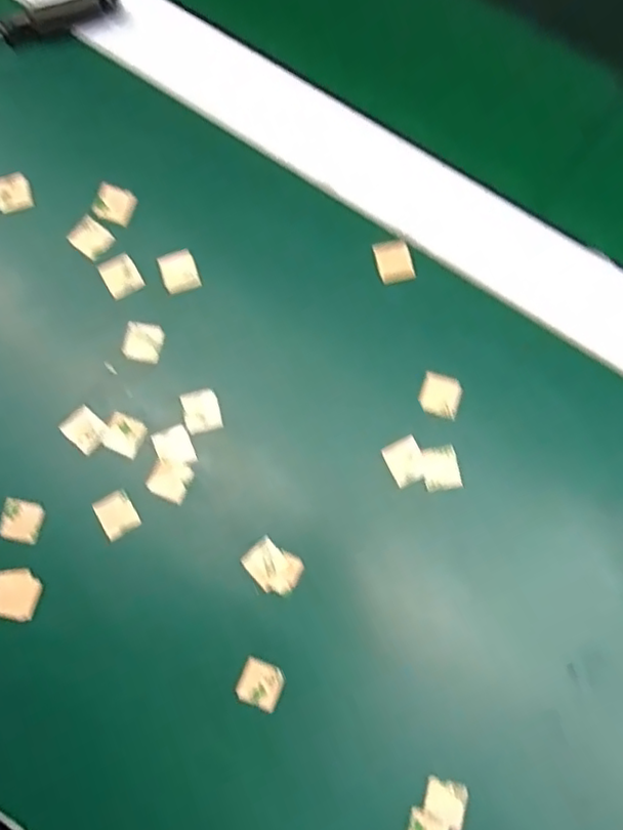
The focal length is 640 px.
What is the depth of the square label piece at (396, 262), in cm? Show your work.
Edges: (389, 241), (398, 282)
True size ≈ 2.0 cm
Apparent size = sqrt((398 - 389)^2 + (282 - 241)^2) = 42 px
Depth = focal length * true size / apparent size = 640 * 2.0 / 42 = 30.5 cm
